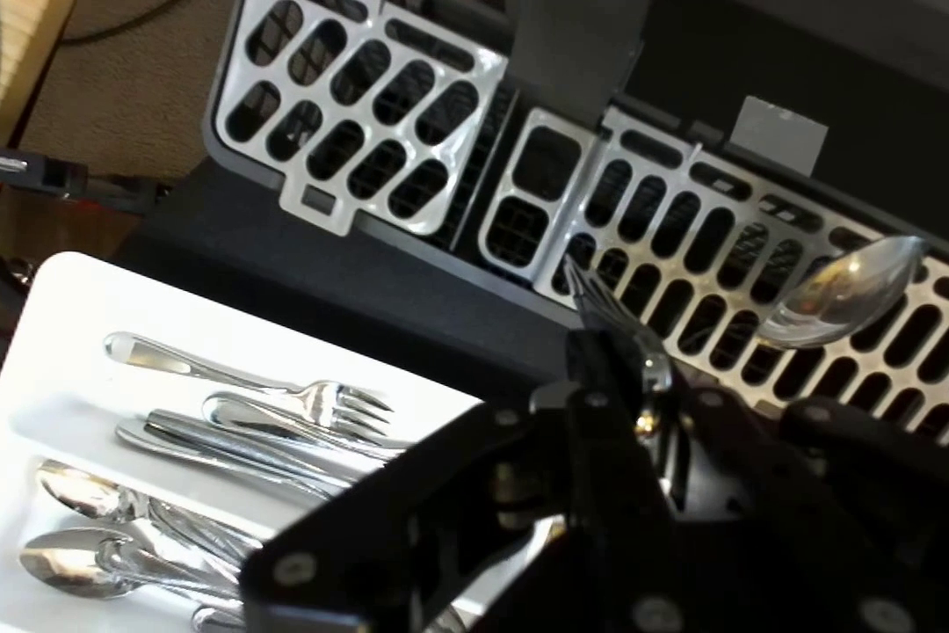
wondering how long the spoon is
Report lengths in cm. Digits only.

5.4

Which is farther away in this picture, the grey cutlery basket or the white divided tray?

white divided tray

